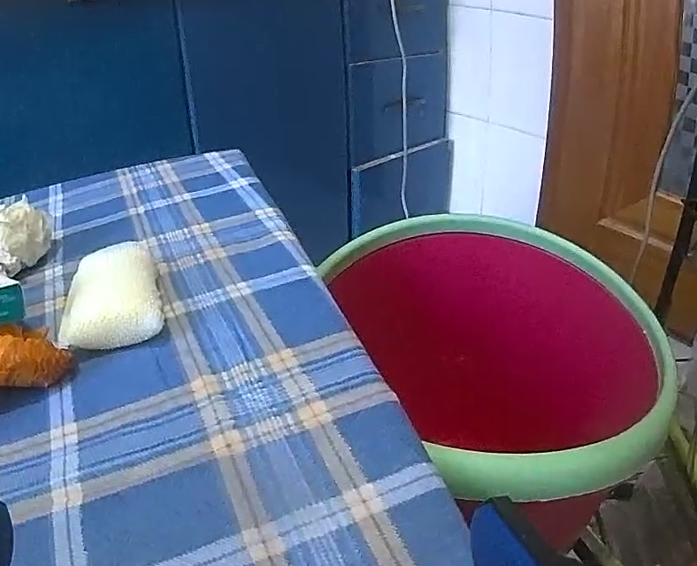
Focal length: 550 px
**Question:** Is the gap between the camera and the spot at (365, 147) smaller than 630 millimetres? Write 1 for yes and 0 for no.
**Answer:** 0

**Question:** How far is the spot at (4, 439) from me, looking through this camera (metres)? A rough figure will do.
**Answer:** 0.20

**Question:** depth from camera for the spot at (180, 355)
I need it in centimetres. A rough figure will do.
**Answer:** 25

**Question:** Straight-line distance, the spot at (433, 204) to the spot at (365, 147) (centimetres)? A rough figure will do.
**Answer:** 35

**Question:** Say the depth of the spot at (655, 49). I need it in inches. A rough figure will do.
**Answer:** 36

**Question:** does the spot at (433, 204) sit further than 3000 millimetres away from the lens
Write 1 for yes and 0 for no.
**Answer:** 0

